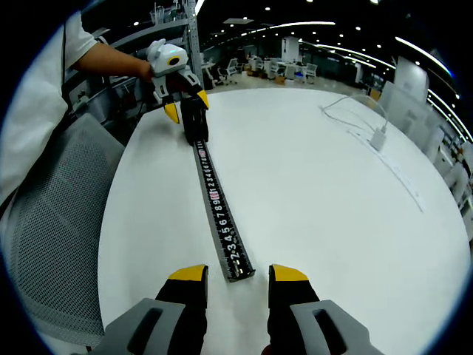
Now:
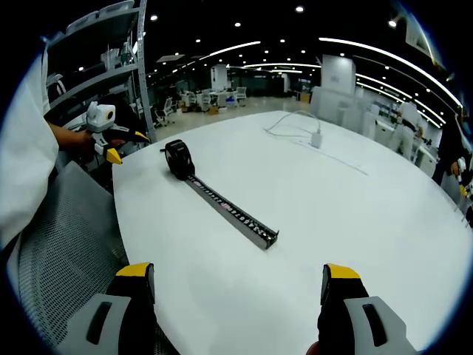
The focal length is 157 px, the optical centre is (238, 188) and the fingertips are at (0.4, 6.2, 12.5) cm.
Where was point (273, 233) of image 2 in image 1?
[248, 267]
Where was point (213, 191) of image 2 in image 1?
[213, 168]
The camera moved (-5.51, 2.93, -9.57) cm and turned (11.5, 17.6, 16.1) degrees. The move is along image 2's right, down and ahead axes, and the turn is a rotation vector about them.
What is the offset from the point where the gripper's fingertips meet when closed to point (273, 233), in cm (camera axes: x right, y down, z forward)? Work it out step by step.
In image 1: (248, 267)
Lens distortion: small
With the camera's turn undone = (248, 267) rotated by (-11.5, -17.6, -16.1) degrees = (228, 312)
Shift in y = 312 − 233 = 79 px
Pixels from centre = 312 − 188 = 124 px
Depth = (focal length × move down − pixels from centre × move ahead) / shift = (157 × 2.93 − 124 × (-9.57)) / 79 = (460.01 − (-1186.68)) / 79 = 1646.69 / 79 = 20.8 cm
Right of the camera ≈ 4.9 cm
Down from the camera ≈ 6.3 cm
From the fingertips = (right, down, depth) − fingertips = (4.9, 6.3, 20.8) − (0.4, 6.2, 12.5) = (4.5, 0.1, 8.3) cm
Between the fingers? no
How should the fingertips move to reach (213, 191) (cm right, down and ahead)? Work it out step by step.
In image 1: (213, 168)
Lens distortion: small
With the camera's turn undone = (213, 168) rotated by (-11.5, -17.6, -16.1) degrees = (159, 215)
Shift in x = 159 − 213 = -54 px
Pixels from centre = 159 − 238 = -79 px
Depth = (focal length × move right − pixels from centre × move ahead) / shift = (157 × (-5.51) − (-79) × (-9.57)) / (-54) = (-865.07 − 756.03) / (-54) = -1621.1 / (-54) = 30.0 cm
Right of the camera = (x − centre x) × depth / focal length = (213 − 238) × 30.0 / 157 = -4.8 cm
Down from the camera = (y − centre y) × depth / focal length = (191 − 188) × 30.0 / 157 = 0.6 cm
From the fingertips = (right, down, depth) − fingertips = (-4.8, 0.6, 30.0) − (0.4, 6.2, 12.5) = (-5.2, -5.6, 17.5) cm
Between the fingers? no
